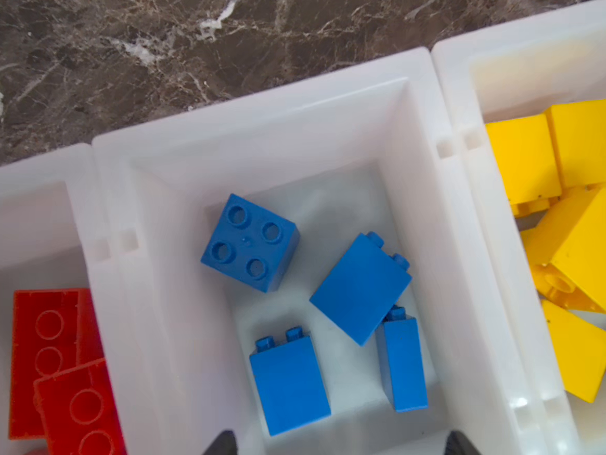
Q1. Suppose the camera were aimed squarely at the small blue plastic brick near (253, 242). Which way, right or left, should it pan to center the small yellow lego near (593, 242)? Answer in JSON.
A1. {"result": "right"}

Q2. To group a napkin with the small yellow lego near (593, 242), which side of the photo, left or right, should it be placed on? Answer in JSON.
A2. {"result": "right"}

